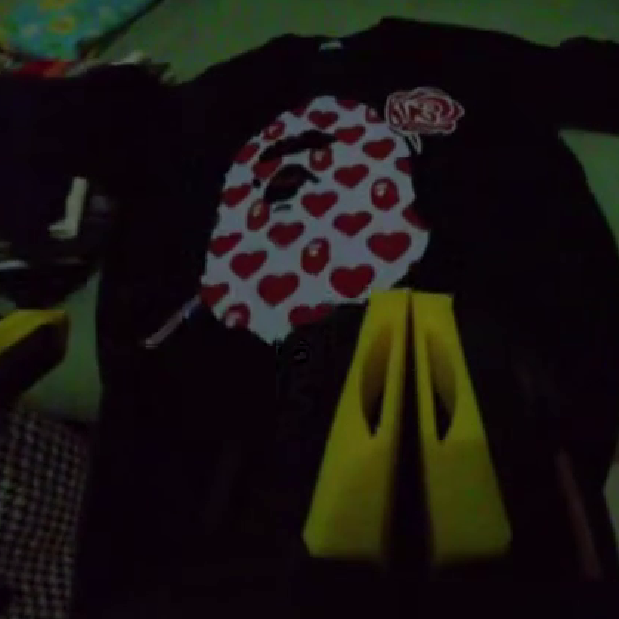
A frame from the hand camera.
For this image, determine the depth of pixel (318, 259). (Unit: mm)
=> Pixel (318, 259) sits about 499mm away.
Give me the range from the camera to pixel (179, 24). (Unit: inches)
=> I'd say 43.3in.
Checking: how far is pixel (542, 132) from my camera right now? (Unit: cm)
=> Somewhere near 46.9cm.
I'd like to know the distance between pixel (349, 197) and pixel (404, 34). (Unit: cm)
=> Just about 42.1cm.
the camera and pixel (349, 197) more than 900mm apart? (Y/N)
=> N.
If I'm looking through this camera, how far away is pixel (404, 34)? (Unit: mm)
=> Close to 680mm.
